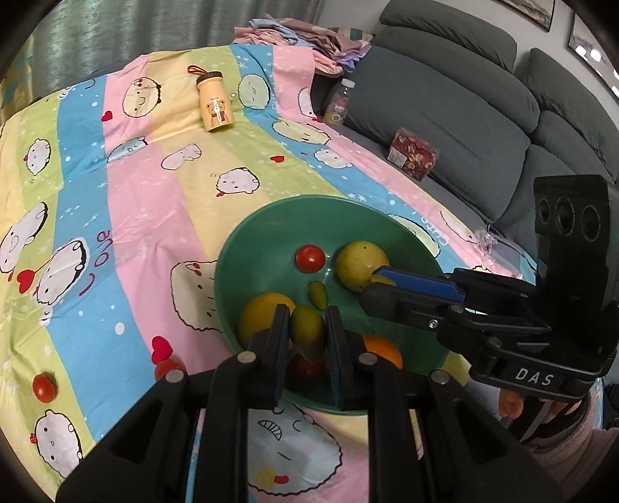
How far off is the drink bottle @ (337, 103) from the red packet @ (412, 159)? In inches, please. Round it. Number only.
11
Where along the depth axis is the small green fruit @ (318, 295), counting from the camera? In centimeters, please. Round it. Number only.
24
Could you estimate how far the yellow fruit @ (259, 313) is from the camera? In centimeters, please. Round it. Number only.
18
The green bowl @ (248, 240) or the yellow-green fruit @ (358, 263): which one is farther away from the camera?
yellow-green fruit
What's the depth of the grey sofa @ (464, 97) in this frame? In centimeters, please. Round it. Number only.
50
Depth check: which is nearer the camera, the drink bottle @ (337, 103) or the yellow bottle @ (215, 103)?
yellow bottle
